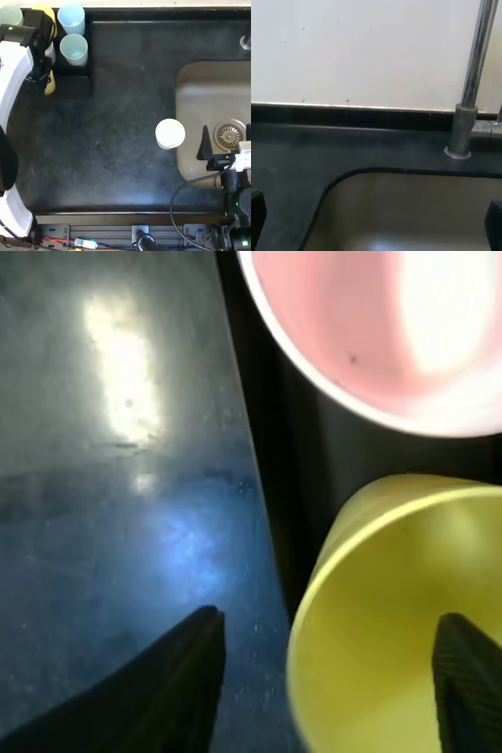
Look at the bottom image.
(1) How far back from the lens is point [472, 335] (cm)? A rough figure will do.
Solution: I'd say 15 centimeters.
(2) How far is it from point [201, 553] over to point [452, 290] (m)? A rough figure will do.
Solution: I get 0.13 meters.
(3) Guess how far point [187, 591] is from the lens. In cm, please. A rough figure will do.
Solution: 19 centimeters or so.
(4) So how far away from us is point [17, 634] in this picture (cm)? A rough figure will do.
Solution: Roughly 20 centimeters.
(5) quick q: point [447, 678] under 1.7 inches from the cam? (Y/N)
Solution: N
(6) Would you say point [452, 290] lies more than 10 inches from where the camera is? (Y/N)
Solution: N
